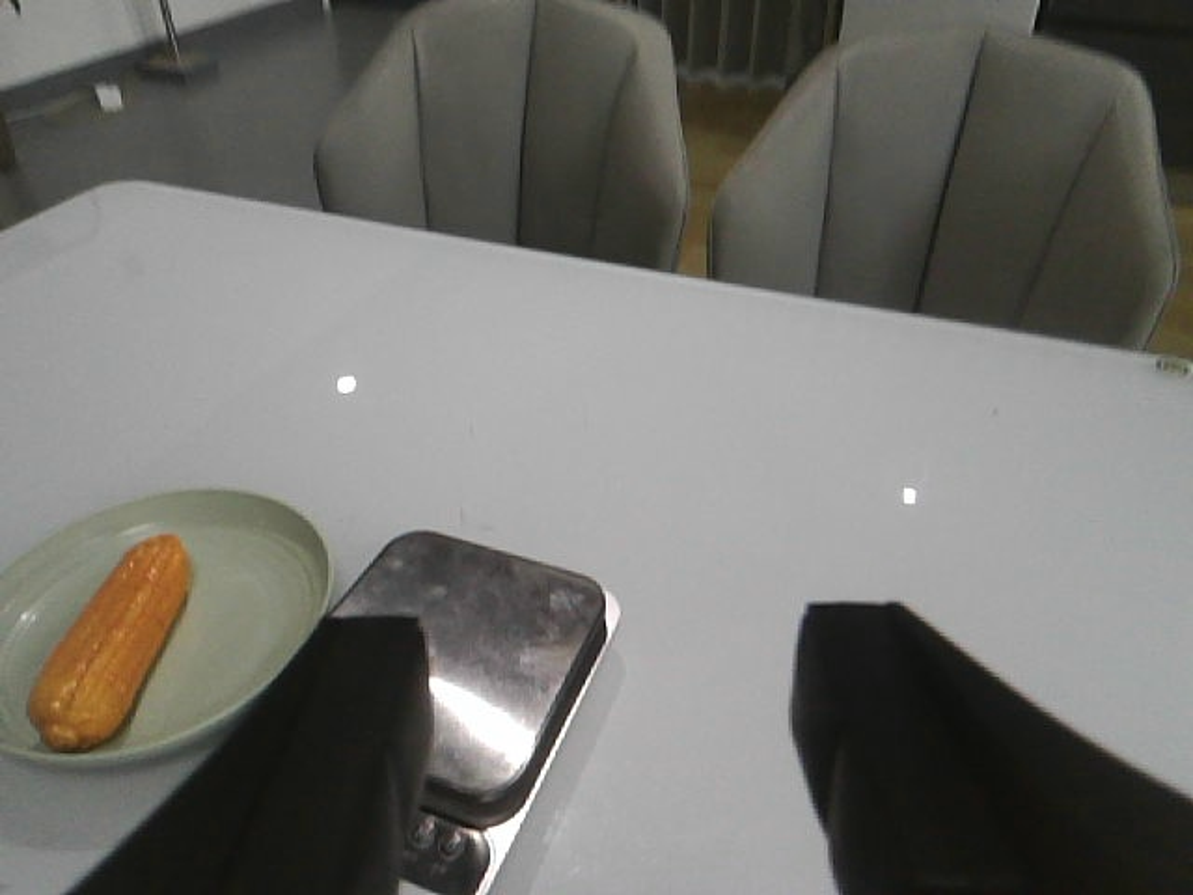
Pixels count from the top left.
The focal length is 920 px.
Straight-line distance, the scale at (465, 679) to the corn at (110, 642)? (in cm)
18.0 centimeters.
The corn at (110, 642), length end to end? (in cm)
12.6 centimeters.
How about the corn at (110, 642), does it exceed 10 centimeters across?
No.
